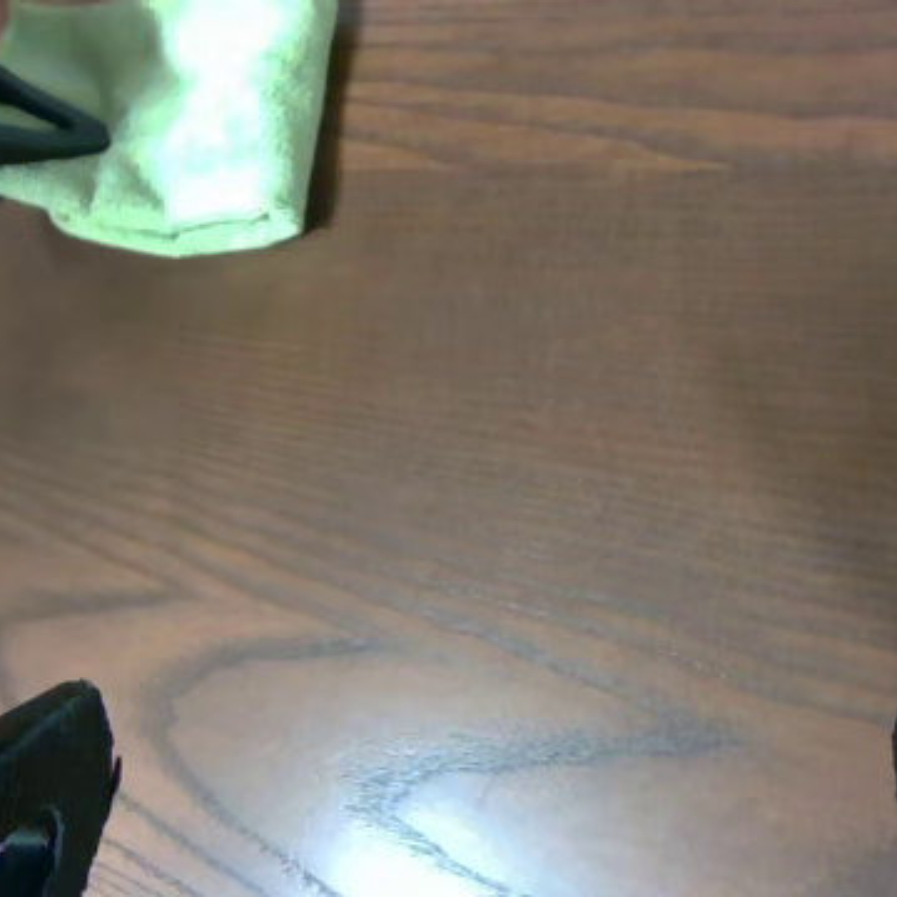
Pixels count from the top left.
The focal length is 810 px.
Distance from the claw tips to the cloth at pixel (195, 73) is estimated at 31.6 centimetres.
